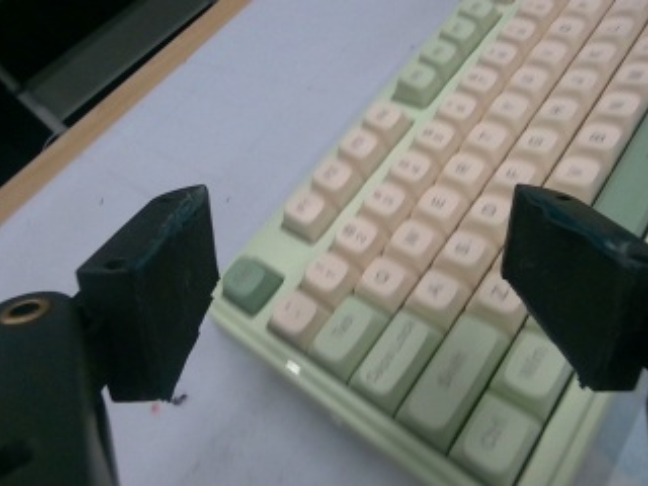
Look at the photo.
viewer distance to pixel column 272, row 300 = 17.1cm
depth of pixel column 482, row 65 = 20.1cm
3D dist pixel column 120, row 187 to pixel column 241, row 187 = 10.1cm
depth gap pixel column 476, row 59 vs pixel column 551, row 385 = 8.8cm
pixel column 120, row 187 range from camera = 30.5cm
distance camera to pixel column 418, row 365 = 13.8cm
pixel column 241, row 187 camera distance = 26.3cm
